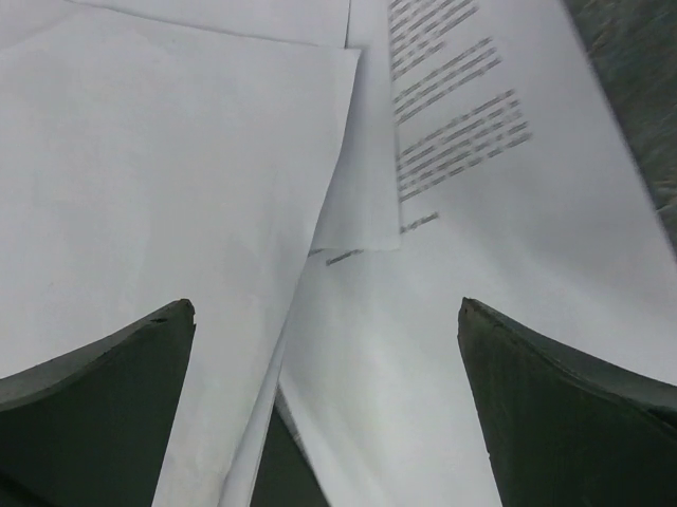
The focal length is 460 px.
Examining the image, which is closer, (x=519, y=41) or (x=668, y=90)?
(x=668, y=90)

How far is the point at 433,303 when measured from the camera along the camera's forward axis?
0.671 ft

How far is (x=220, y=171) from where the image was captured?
0.707 ft

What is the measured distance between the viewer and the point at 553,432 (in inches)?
3.42

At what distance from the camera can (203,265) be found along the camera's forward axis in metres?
0.217

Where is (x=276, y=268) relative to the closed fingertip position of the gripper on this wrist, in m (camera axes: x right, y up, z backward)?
(-0.024, 0.011, -0.063)

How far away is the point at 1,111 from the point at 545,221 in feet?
0.846

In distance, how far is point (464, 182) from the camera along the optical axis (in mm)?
185

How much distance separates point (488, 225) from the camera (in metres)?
0.183

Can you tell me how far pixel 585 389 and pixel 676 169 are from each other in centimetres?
10.6

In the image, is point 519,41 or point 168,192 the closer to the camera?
point 519,41

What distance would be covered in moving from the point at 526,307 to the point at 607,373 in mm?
99

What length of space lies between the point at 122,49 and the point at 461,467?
0.264 metres

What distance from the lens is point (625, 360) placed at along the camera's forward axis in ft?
0.538

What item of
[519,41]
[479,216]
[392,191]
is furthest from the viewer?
[392,191]

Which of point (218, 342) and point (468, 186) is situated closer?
point (468, 186)

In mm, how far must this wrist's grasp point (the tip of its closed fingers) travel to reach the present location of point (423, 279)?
70

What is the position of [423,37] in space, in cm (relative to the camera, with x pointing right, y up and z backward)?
(3.4, 8.6, -18.2)

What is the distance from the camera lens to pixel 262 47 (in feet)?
0.697

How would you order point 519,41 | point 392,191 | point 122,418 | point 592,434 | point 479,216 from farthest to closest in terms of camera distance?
point 392,191, point 479,216, point 519,41, point 122,418, point 592,434

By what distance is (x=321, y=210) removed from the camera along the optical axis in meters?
0.209

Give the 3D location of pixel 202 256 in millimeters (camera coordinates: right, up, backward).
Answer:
(-65, -1, -217)

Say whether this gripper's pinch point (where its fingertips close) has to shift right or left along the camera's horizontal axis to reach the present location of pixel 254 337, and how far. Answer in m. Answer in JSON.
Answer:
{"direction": "left", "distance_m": 0.035}

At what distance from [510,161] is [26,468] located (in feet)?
0.550

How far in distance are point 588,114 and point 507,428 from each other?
0.109 meters

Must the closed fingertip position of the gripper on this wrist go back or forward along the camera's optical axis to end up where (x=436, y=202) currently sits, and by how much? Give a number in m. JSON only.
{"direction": "forward", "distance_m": 0.045}

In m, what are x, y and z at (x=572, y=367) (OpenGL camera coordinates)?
(0.045, -0.022, -0.088)
